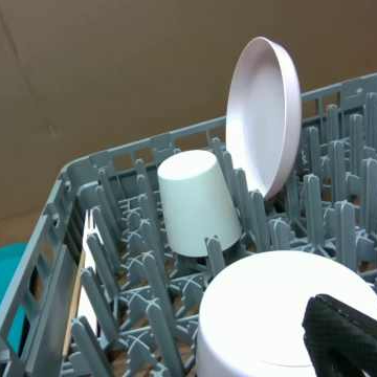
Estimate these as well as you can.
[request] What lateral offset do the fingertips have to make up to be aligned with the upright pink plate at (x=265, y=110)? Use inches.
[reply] right 5.4
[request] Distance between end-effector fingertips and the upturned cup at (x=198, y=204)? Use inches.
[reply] 8.5
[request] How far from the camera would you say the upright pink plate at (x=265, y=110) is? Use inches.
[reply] 15.4
